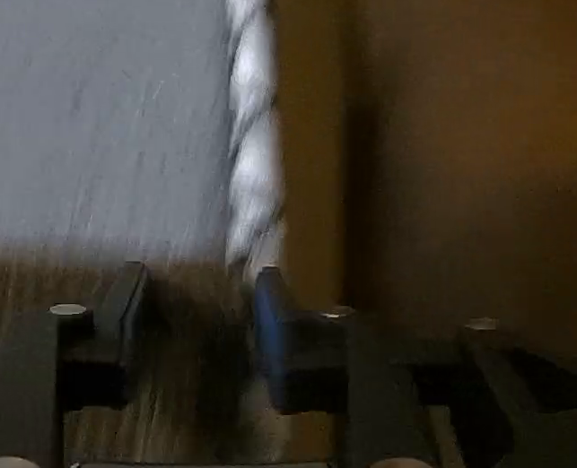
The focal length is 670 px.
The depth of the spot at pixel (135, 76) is 211mm.
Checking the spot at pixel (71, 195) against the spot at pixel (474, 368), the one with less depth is the spot at pixel (474, 368).
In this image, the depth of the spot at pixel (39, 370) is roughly 78mm.
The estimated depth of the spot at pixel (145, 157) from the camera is 198mm.
